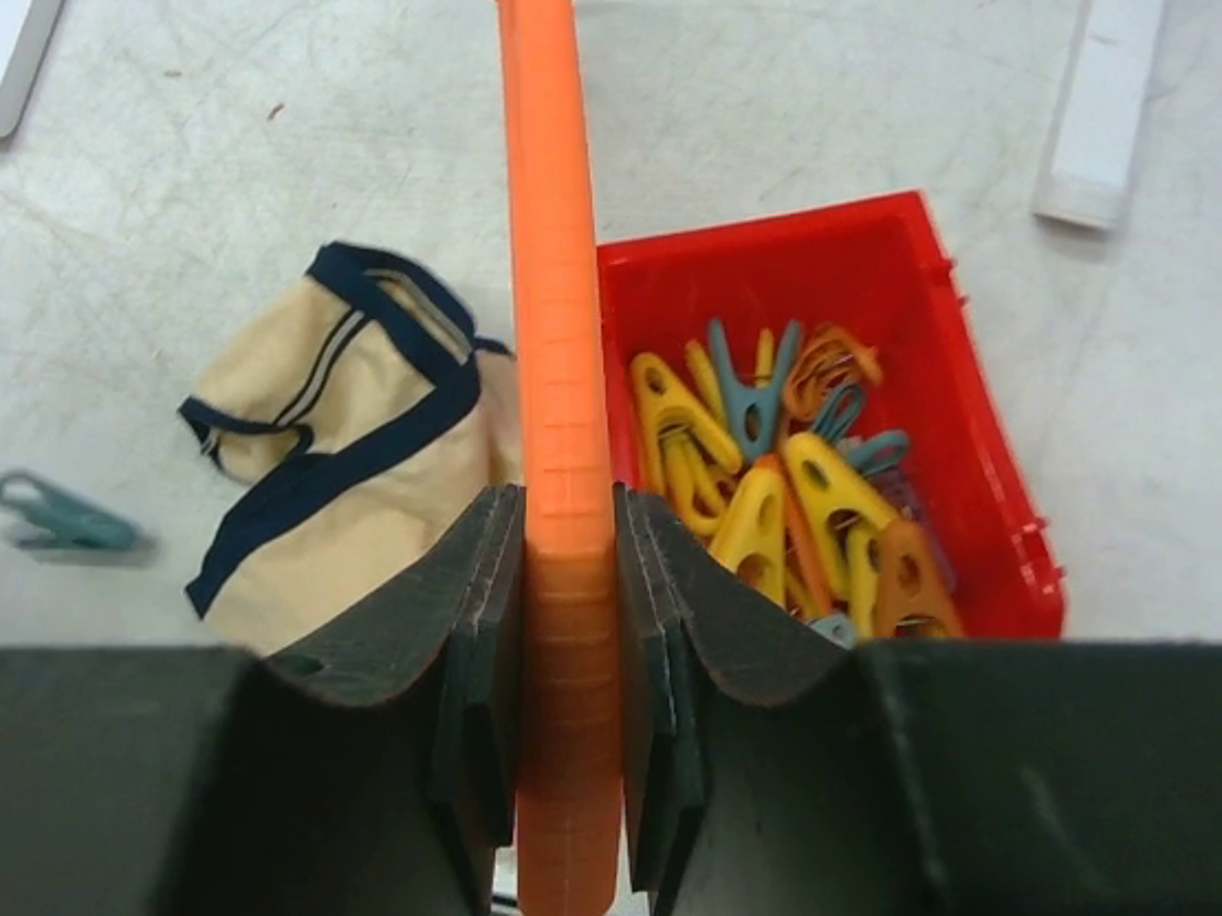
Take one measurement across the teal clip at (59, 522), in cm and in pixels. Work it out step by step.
Real size ~ 2.4 cm
Edges: (47, 548), (74, 495)
Size in the image = sqrt((74 - 47)**2 + (548 - 495)**2) = 59 px
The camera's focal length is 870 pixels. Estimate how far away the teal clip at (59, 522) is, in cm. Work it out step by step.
Distance = focal length * real size / size in the image = 870 * 2.4 / 59 = 35.4 cm
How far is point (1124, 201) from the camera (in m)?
0.345
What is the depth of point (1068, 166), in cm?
35.3
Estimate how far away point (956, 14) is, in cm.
41.3
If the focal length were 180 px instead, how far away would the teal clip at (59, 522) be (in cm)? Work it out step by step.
Distance = focal length * real size / size in the image = 180 * 2.4 / 59 = 7.3 cm
